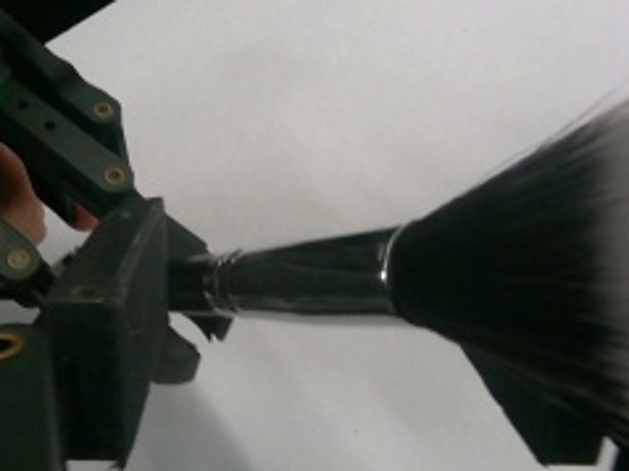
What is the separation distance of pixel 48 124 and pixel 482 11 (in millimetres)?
262

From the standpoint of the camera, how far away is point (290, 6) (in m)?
0.382

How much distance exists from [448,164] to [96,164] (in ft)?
0.568

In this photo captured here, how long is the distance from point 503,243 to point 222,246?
8.94 inches

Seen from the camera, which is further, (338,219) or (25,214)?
(338,219)

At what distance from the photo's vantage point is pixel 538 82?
0.291m

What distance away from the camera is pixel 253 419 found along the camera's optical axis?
0.228m

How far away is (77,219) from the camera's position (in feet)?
0.606

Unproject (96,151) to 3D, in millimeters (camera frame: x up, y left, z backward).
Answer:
(24, 63, -158)

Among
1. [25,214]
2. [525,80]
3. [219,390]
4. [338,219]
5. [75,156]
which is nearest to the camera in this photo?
[75,156]

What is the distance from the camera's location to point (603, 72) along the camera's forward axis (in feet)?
0.937

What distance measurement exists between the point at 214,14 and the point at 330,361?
0.916 ft

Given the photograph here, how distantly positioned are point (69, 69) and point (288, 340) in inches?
5.45

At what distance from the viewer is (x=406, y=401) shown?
0.719ft

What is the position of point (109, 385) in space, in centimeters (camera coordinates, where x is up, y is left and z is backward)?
(-1.9, 2.6, -7.1)

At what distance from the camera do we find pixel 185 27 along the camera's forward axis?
40.2 centimetres

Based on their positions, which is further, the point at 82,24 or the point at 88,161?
the point at 82,24

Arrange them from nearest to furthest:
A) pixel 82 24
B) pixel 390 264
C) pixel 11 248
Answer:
pixel 390 264 → pixel 11 248 → pixel 82 24

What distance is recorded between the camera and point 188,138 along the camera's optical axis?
1.091 ft

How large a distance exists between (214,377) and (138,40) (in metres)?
0.277

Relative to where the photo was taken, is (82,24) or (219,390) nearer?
(219,390)

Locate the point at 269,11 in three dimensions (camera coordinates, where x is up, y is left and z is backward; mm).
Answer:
(153, 31, -385)

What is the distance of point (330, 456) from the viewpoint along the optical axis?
0.214 metres
